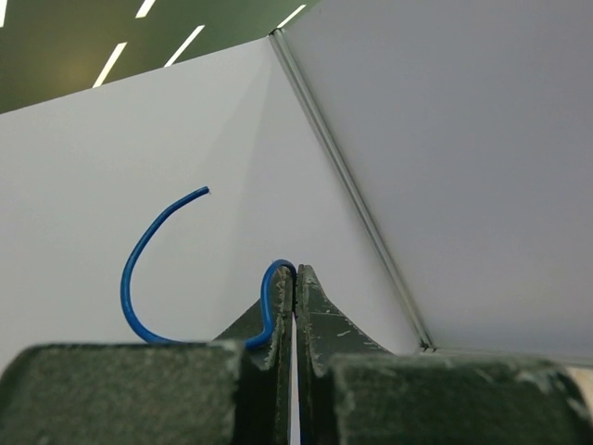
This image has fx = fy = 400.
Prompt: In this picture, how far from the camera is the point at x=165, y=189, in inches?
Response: 29.8

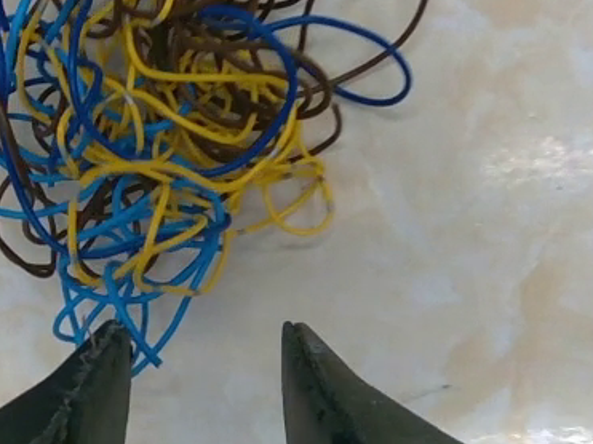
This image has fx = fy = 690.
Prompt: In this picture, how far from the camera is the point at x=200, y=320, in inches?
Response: 7.9

